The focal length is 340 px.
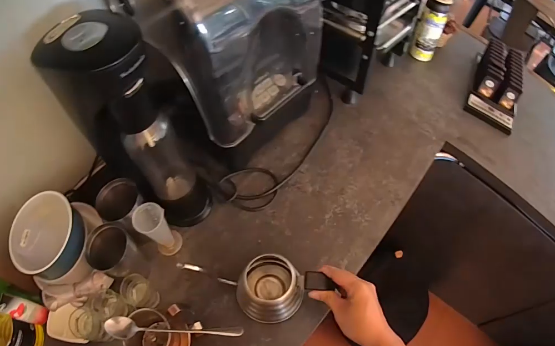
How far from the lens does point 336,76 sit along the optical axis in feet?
2.631

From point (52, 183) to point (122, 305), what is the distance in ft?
0.908

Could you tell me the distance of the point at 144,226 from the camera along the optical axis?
0.523 metres

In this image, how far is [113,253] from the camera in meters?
0.482

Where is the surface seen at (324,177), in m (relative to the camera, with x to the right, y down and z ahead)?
(0.094, 0.008, 0.689)

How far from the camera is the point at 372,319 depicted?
416 millimetres

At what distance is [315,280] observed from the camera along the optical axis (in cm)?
46.9

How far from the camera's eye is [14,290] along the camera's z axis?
1.627 ft

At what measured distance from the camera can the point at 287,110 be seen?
2.436 ft

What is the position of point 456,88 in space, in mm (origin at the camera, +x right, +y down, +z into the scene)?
(481, -252, 826)

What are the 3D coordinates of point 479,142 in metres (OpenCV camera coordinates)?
(0.490, -0.095, 0.732)

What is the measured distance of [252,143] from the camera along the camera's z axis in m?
0.702

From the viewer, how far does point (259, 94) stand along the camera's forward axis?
63.1 centimetres
